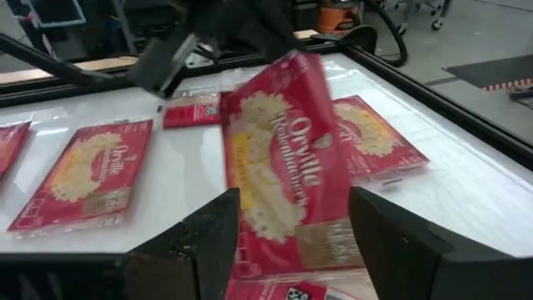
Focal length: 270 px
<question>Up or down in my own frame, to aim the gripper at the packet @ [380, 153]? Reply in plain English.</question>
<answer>In the gripper's frame, the vertical direction toward the packet @ [380, 153] is down.</answer>
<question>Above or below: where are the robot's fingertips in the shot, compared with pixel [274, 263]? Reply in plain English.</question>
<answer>The robot's fingertips appear above pixel [274, 263] in the shot.</answer>
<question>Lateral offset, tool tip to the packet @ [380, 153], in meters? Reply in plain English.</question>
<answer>For the fingers to line up with the packet @ [380, 153], the hand should shift 0.114 m to the right.</answer>
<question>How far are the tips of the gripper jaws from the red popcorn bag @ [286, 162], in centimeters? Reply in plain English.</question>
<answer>Measured from the fingertips, the red popcorn bag @ [286, 162] is 8.0 cm away.</answer>
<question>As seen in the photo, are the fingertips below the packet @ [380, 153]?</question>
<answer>Yes.</answer>
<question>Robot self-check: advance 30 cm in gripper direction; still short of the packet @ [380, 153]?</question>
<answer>no</answer>
